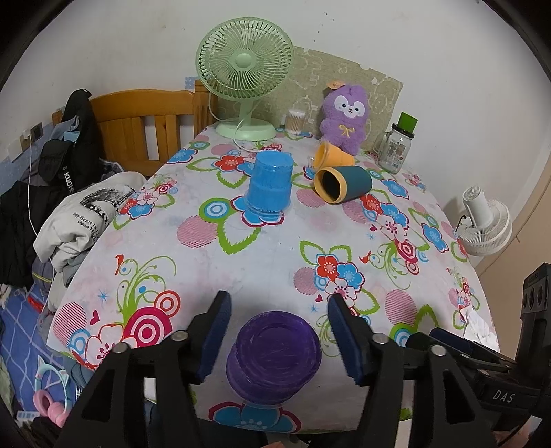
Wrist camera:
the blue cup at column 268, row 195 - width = 0.06 metres
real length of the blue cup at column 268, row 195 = 0.09 metres
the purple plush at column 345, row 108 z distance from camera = 0.48 metres
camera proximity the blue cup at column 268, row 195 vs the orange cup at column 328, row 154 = the blue cup
